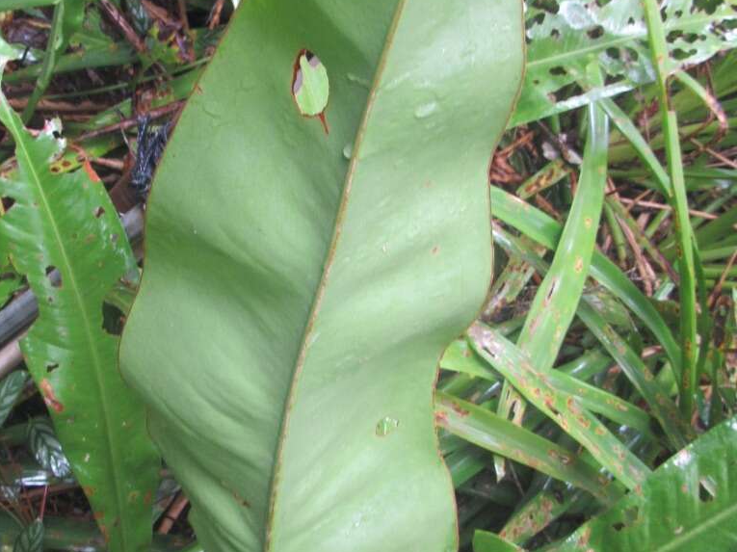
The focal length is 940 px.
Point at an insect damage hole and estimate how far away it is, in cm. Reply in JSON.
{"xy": [310, 87], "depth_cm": 39.0}
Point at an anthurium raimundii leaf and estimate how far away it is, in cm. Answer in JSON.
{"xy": [70, 318], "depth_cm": 63.2}
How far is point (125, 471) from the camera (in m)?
0.66
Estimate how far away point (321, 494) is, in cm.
44.1
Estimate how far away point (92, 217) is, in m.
0.63
